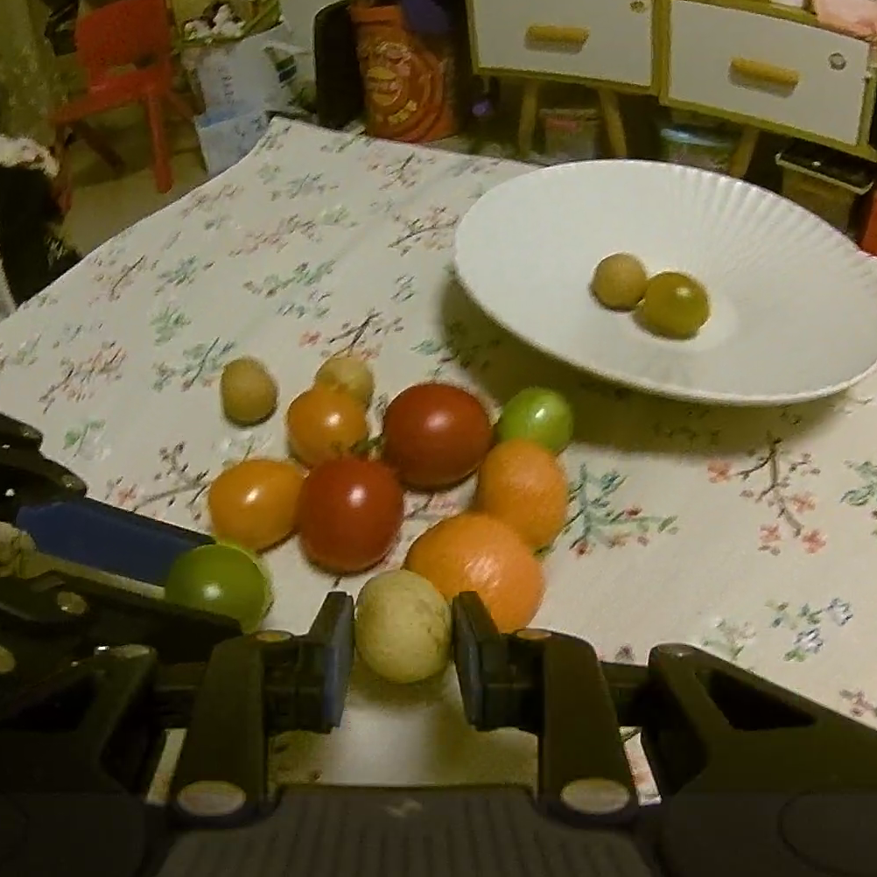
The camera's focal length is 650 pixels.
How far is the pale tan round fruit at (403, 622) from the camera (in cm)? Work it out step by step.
True span ≈ 2.7 cm
Edge pixels: (403, 569), (403, 684)
Span in pixels = 684 − 569 = 115 px
Distance from the camera = focal length × true span ÷ span in pixels = 650 × 2.7 ÷ 115 = 15.3 cm
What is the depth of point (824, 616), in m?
0.177
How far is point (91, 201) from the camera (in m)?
1.480
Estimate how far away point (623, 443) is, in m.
0.244
